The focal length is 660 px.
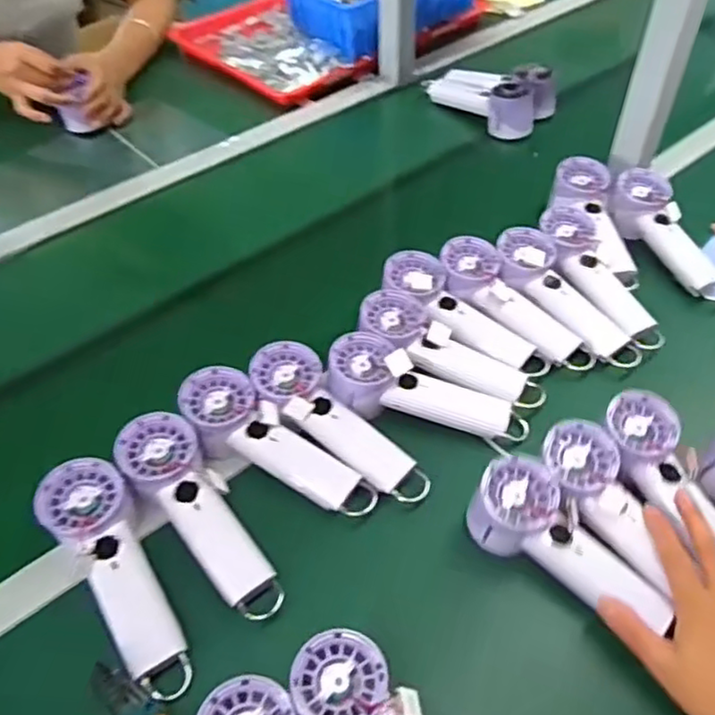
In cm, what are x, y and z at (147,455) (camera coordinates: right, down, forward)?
(-17.6, 8.4, 56.9)

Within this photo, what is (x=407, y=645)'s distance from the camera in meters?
0.53

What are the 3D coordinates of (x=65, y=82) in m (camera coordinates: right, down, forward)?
(-0.402, -0.379, 0.959)

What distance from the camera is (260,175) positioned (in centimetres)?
96.0

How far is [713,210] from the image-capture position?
84.5cm

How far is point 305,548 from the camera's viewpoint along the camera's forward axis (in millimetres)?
556

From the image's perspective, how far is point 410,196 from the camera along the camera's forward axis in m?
1.05

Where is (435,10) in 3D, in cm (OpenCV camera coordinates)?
(13.3, -57.9, 112.3)

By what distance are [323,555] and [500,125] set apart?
0.69m

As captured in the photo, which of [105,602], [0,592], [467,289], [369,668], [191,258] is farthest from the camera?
[191,258]

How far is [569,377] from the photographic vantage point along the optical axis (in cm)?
67.5

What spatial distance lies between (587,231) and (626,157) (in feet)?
0.45

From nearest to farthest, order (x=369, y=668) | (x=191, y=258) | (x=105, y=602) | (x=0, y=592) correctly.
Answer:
(x=369, y=668) < (x=105, y=602) < (x=0, y=592) < (x=191, y=258)

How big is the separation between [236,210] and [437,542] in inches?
22.58

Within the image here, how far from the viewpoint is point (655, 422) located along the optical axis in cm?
56.7

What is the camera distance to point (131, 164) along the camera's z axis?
3.230 feet

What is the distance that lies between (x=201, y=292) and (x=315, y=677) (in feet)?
1.82

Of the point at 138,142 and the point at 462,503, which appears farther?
the point at 138,142

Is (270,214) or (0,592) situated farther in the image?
(270,214)

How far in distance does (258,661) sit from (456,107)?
2.751 feet

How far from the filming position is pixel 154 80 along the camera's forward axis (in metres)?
1.16

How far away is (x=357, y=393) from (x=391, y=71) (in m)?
0.67

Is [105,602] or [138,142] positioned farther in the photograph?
[138,142]
